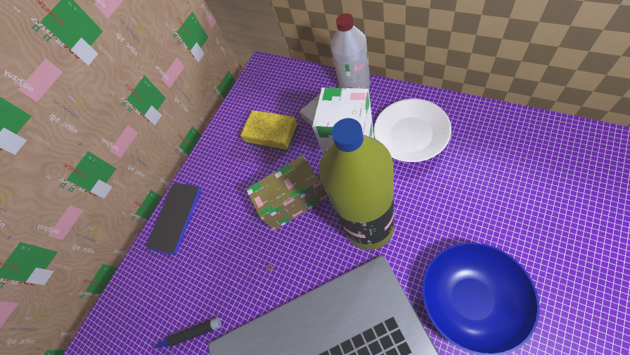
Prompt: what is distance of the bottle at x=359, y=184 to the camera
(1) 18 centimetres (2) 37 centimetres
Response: (2)

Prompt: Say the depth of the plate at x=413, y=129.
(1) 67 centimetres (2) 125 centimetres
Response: (1)

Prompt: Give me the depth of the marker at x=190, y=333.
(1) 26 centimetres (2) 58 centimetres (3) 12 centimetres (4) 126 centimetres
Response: (2)

